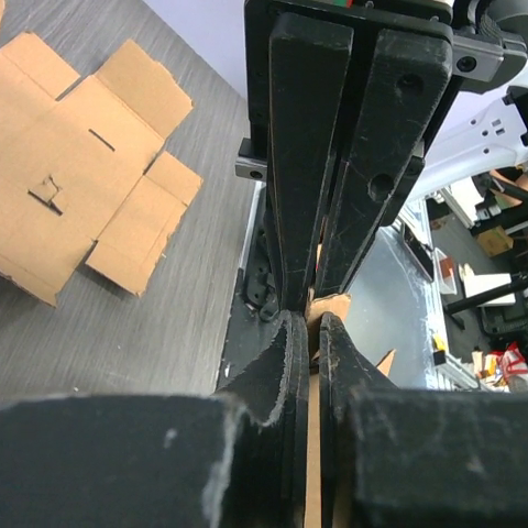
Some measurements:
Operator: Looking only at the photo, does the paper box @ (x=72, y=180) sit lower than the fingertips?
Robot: No.
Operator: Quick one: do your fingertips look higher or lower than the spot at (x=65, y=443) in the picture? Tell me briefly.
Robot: The fingertips are higher in the picture.
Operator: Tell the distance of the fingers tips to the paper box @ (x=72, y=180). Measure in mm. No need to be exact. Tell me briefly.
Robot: The distance separating the paper box @ (x=72, y=180) from the fingertips is 346 millimeters.
